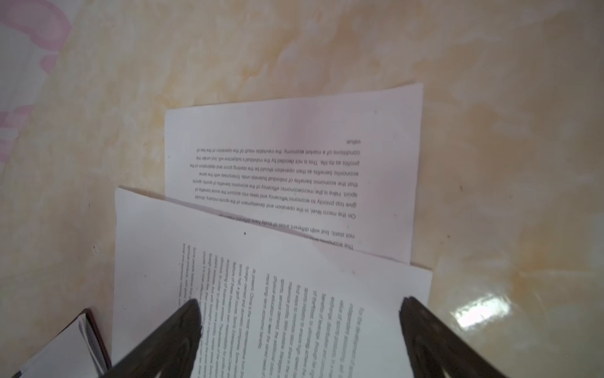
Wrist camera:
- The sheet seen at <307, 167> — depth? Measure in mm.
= 149
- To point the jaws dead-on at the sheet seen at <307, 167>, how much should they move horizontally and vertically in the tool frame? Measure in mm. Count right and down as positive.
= [7, -34]
